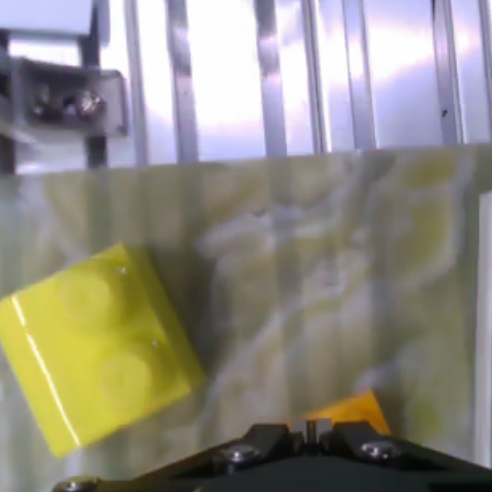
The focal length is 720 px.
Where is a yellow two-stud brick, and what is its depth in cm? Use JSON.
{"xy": [100, 353], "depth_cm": 26.5}
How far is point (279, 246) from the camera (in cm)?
31.7
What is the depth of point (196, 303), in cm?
31.4
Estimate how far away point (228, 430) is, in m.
0.311
